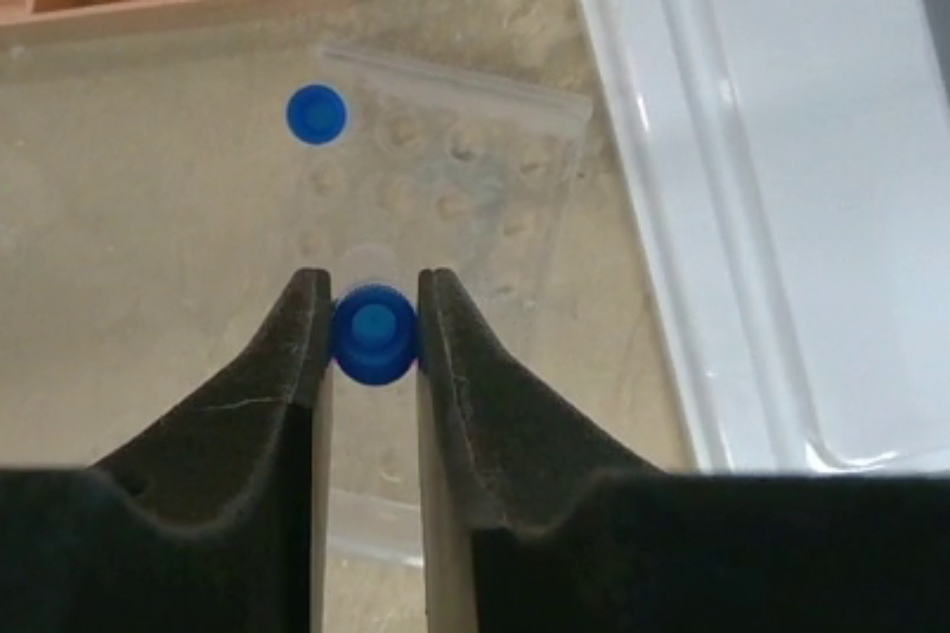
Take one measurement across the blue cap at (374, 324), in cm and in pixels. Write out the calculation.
Physical size ≈ 1.5 cm
Endpoints: (374, 284), (374, 386)
Size in the image = 386 − 284 = 102 px
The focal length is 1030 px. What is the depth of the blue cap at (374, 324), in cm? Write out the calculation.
Distance = focal length × physical size / size in the image = 1030 × 1.5 / 102 = 15.1 cm
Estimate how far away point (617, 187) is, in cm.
30.6
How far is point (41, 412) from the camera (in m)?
0.304
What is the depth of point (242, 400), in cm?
9.6
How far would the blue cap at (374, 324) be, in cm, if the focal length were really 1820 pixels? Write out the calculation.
Distance = focal length × physical size / size in the image = 1820 × 1.5 / 102 = 26.8 cm
